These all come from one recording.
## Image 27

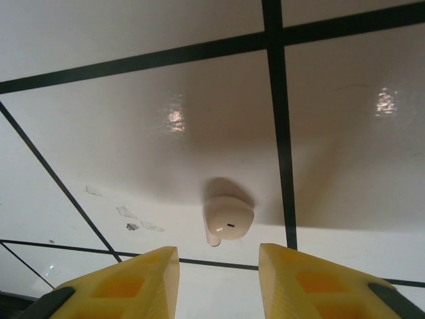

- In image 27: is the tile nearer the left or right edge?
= left
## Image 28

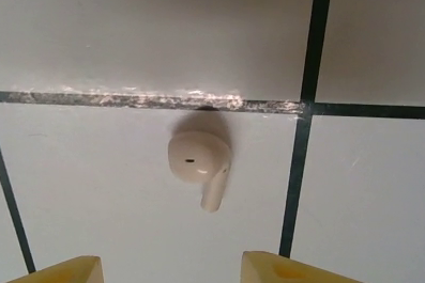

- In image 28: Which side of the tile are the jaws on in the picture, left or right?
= right
